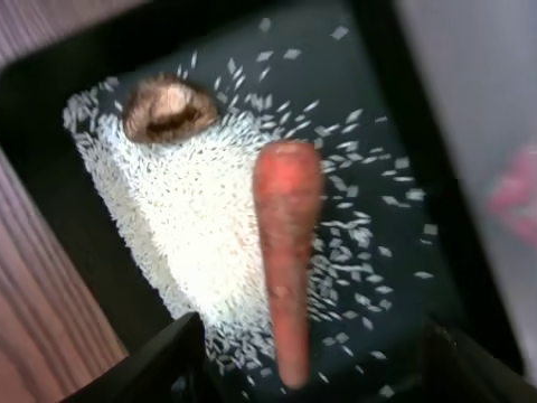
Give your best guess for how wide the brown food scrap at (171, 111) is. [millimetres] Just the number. 41
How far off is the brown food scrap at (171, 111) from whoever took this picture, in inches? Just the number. 6.6
